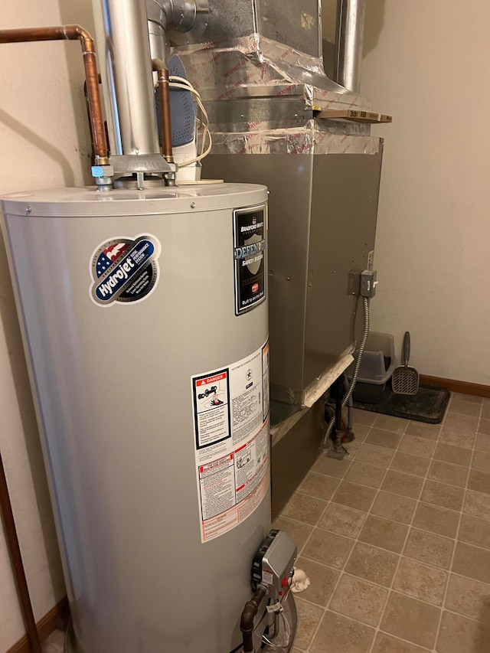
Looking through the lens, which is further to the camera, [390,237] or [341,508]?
[390,237]

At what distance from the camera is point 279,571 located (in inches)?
46.3

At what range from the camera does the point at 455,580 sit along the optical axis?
5.07ft

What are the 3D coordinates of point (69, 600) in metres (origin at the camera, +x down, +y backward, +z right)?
(0.68, -1.19, -0.44)

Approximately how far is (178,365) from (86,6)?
1.00m

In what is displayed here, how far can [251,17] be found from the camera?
133 cm

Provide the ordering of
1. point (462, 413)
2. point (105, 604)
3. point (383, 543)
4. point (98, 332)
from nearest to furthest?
point (98, 332)
point (105, 604)
point (383, 543)
point (462, 413)

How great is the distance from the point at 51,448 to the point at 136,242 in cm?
50

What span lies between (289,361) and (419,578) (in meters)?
0.82

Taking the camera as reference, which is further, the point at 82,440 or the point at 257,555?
the point at 257,555

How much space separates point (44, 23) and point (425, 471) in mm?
2063

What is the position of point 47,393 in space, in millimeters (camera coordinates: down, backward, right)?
(135, -958, -396)

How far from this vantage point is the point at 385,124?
251 centimetres

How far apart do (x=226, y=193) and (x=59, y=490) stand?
2.39 feet

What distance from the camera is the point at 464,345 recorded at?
2670 mm

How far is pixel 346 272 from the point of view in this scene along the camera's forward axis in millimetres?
1802

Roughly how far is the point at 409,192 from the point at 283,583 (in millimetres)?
2082

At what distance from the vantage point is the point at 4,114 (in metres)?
1.07

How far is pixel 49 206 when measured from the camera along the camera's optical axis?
31.7 inches

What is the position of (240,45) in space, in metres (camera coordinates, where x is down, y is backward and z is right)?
(-0.80, -1.37, -0.01)

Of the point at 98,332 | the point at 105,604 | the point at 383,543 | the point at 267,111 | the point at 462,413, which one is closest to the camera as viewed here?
the point at 98,332

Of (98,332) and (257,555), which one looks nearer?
(98,332)

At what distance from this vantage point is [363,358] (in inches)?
102
